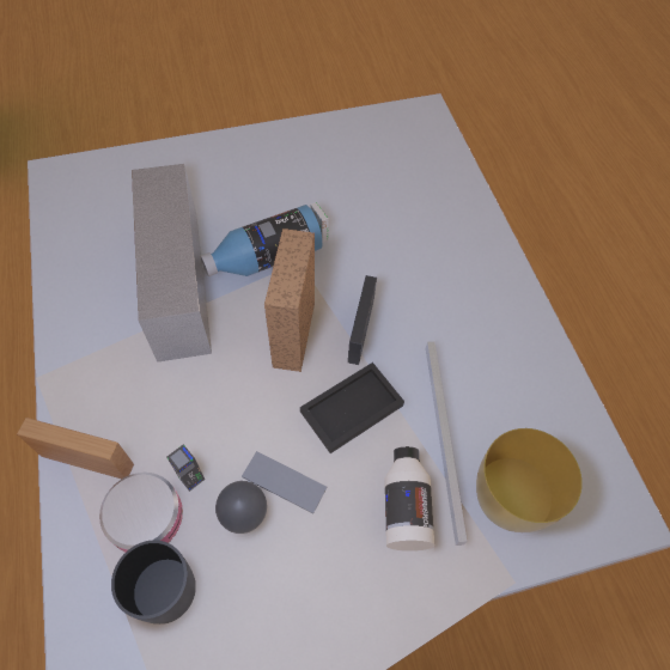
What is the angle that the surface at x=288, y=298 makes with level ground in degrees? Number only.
0
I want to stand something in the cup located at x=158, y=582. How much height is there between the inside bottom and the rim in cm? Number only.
6.8
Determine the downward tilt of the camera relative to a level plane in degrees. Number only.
59
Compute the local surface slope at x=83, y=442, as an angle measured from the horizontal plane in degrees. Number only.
0
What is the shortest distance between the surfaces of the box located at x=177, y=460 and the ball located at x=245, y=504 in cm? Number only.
3.4
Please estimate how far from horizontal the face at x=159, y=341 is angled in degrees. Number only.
90
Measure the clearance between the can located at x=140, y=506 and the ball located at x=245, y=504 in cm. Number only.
4.0
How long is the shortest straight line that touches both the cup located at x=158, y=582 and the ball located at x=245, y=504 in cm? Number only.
5.0
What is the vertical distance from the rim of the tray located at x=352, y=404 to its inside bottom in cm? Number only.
0.8
